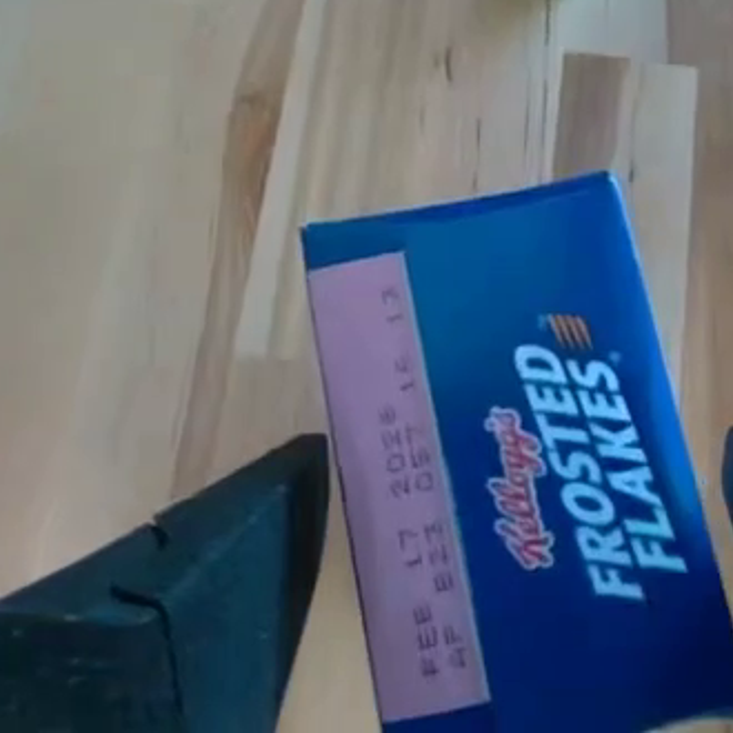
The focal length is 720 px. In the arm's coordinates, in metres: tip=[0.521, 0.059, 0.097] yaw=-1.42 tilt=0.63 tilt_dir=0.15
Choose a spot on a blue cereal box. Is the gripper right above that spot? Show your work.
Blue cereal box: at (518, 498)
Where the gripper would land: (536, 457)
Offset right in the picture ~ -0.004 m
Offset up in the picture ~ -0.007 m
Picture right, in the arm's axes = (cos(yaw), sin(yaw)) = (cos(-1.42), sin(-1.42)) = (0.150, -0.989)
Picture up, in the arm's axes = (-sin(yaw), cos(yaw)) = (0.989, 0.150)
Move = offset right * picture right + offset up * picture up = -0.004 * (0.150, -0.989) + (-0.007) * (0.989, 0.150) = (-0.008, 0.003) m
New position = tip + move = (0.521, 0.059) + (-0.008, 0.003) = (0.513, 0.062) m
Length of the move = sqrt((-0.008)**2 + 0.003**2) = 0.009 m
Lined up (within 0.02 m)? 0.009 < 0.02, so yes
